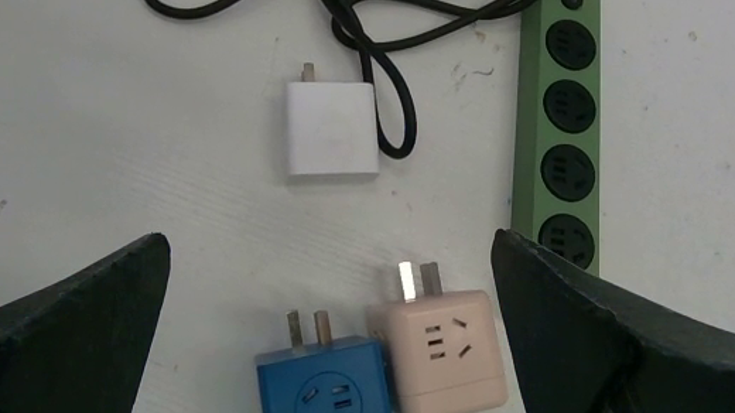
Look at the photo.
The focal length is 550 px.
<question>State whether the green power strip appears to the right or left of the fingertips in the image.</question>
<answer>Right.</answer>
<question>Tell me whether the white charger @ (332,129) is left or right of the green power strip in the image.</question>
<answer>Left.</answer>
